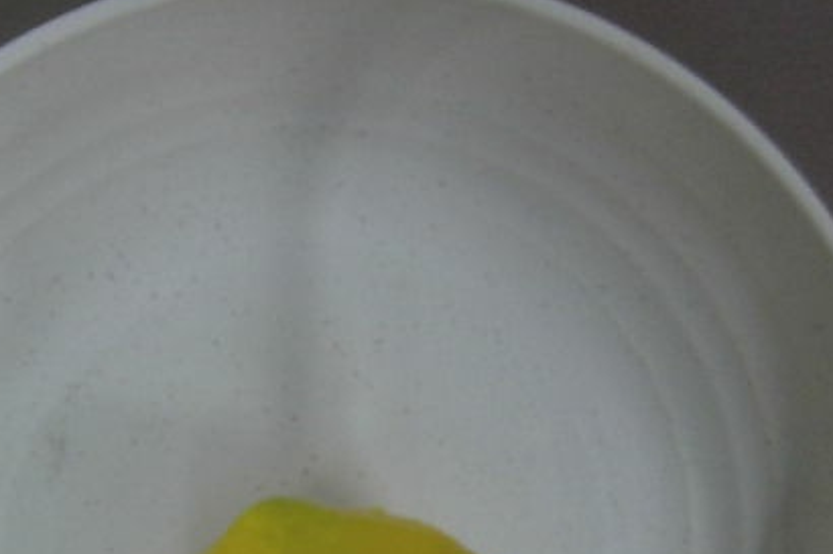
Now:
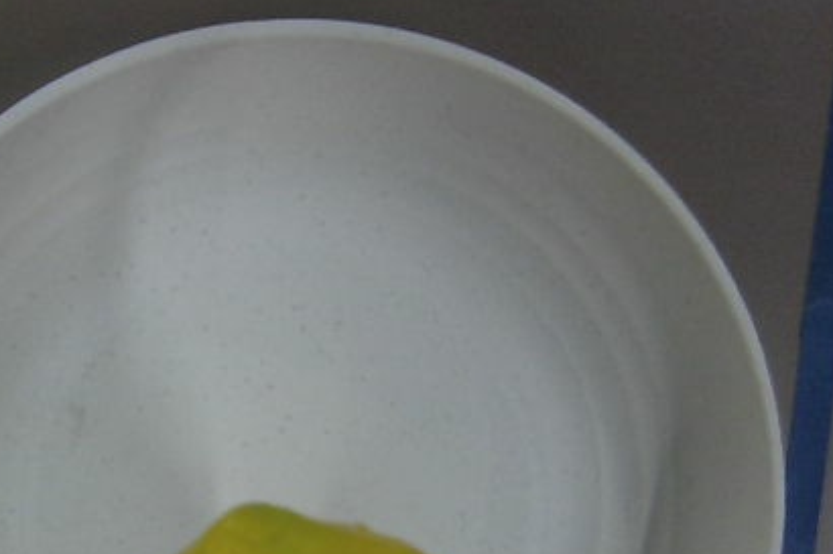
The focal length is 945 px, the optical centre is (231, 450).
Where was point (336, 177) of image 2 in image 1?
[382, 163]
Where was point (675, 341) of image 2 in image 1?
[796, 377]
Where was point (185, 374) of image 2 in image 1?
[191, 400]
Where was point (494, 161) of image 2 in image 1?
[581, 148]
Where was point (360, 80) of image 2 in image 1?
[419, 40]
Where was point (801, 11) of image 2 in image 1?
out of view
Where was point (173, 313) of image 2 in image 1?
[178, 325]
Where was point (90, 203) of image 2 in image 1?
[79, 188]
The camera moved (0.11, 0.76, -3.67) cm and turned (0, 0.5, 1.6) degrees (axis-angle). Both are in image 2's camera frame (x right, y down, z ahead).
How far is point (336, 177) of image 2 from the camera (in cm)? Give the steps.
Match in image 1: (382, 163)
Lens distortion: small
Corrected for the turn = (382, 163) rotated by (0, -0.5, -1.6) degrees = (365, 159)
Parallax in x = 365 − 336 = 29 px
Pixels from centre = 365 − 231 = 134 px
Depth = (focal length × move right − pixels from centre × move ahead) ÷ parallax = (945 × 0.11 − 134 × (-3.67)) ÷ 29 = (103.95 − (-491.78)) ÷ 29 = 595.73 ÷ 29 = 20.5 cm
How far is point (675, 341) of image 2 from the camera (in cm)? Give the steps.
Match in image 1: (796, 377)
Lens distortion: small
Corrected for the turn = (796, 377) rotated by (0, -0.5, -1.6) degrees = (783, 362)
Parallax in x = 783 − 675 = 108 px
Pixels from centre = 783 − 231 = 552 px
Depth = (focal length × move right − pixels from centre × move ahead) ÷ parallax = (945 × 0.11 − 552 × (-3.67)) ÷ 108 = (103.95 − (-2025.84)) ÷ 108 = 2129.79 ÷ 108 = 19.7 cm
